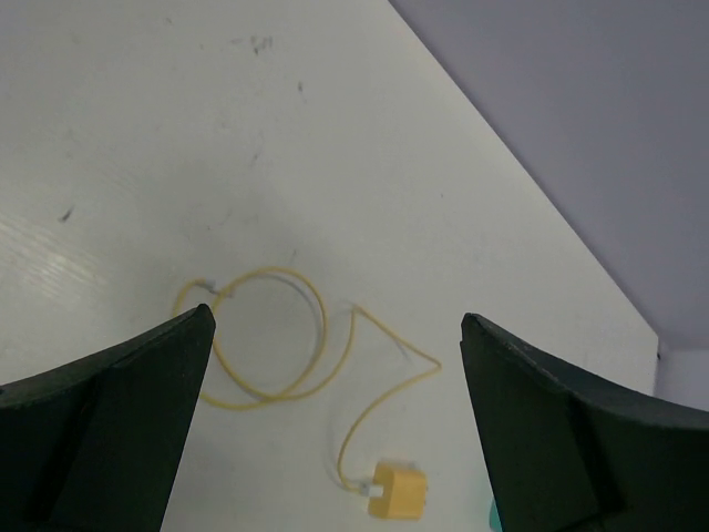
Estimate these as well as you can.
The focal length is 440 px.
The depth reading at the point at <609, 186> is 22.5 inches.
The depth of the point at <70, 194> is 11.0 inches.
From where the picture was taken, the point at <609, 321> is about 27.6 inches away.
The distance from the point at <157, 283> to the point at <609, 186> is 22.1 inches.
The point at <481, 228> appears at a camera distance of 20.8 inches.
